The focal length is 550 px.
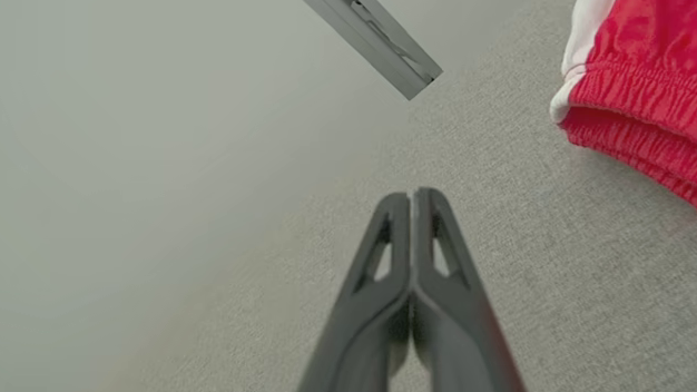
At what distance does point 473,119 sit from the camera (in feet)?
1.105

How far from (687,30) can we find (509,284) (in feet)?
0.398

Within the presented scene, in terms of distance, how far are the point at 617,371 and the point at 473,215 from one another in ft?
0.362

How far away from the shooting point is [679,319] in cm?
17.3

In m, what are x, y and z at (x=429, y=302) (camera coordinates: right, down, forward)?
(0.011, 0.015, 0.079)

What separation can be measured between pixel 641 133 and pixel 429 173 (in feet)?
0.545

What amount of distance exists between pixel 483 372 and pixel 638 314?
0.143 m

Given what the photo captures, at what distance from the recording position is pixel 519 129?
29.3 centimetres

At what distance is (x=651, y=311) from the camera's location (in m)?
0.180

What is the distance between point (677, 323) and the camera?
0.566 feet

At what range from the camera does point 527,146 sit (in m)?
0.278

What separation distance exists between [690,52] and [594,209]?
7.6 cm

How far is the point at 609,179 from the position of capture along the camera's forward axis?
22.4 cm

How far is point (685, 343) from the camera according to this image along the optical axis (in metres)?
0.168

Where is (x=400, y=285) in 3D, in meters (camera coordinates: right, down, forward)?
(0.007, 0.013, 0.082)

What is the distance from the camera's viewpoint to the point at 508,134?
0.981 feet

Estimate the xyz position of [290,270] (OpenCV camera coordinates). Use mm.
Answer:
(-41, 52, 407)

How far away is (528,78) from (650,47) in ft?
0.485
